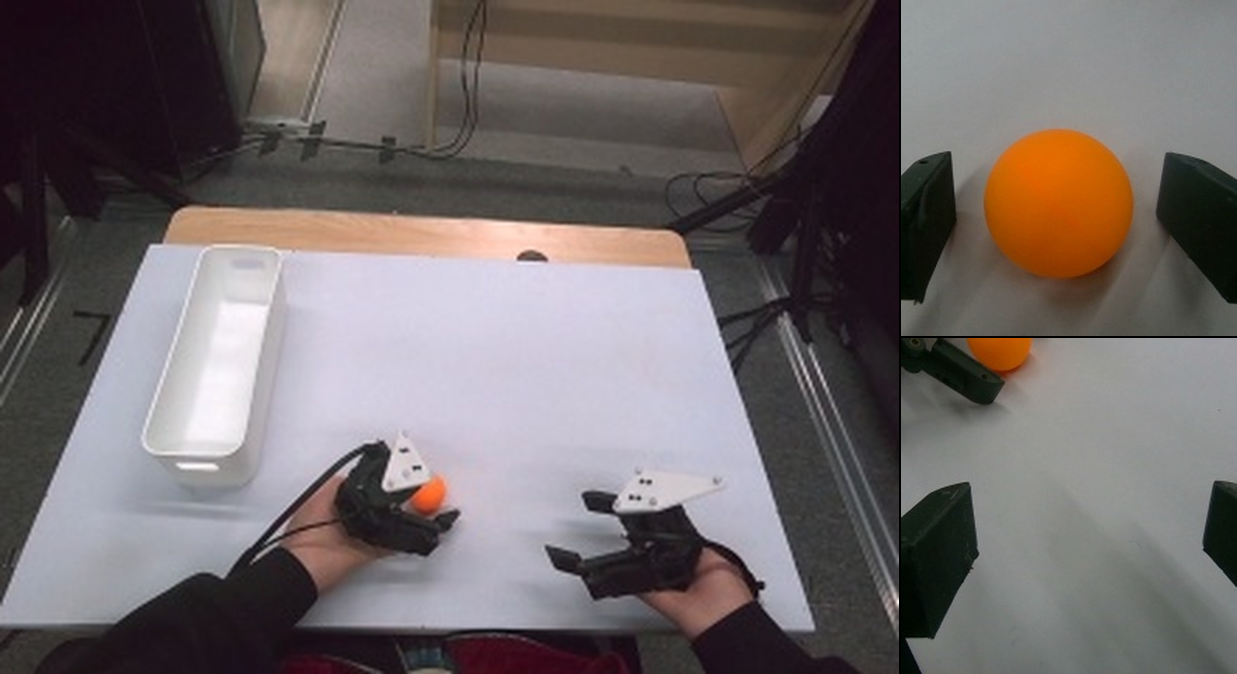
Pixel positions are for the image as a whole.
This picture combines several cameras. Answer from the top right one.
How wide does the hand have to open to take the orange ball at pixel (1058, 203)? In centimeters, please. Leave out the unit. 3.8
